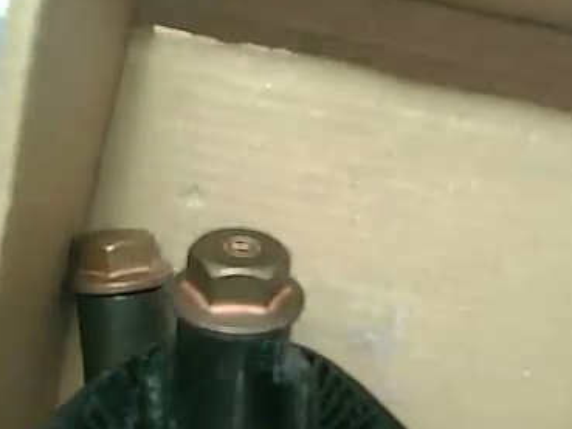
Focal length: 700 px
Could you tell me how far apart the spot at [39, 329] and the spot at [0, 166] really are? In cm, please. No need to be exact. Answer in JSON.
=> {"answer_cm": 4}
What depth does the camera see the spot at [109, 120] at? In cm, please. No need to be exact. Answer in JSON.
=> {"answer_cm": 15}
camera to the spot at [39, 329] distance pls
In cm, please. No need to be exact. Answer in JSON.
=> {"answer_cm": 13}
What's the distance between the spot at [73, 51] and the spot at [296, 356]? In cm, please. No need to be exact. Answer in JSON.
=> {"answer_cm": 6}
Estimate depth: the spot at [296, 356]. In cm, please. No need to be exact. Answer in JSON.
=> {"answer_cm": 12}
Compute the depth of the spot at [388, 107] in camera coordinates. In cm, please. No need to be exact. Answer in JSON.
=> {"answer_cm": 15}
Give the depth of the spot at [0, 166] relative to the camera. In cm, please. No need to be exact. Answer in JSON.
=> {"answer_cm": 10}
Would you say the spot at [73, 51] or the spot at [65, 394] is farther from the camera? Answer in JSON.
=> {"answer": "spot at [65, 394]"}
